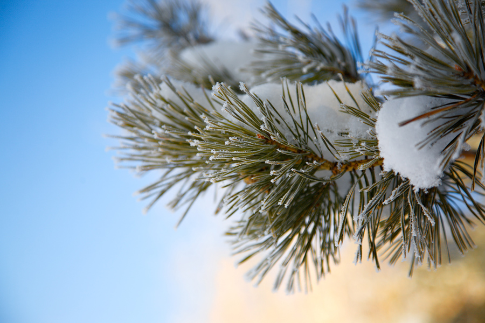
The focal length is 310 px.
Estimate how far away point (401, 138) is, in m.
0.178
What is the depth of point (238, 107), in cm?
20.9
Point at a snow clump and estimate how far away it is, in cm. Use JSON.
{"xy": [411, 139], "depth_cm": 17.8}
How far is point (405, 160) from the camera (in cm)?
18.2
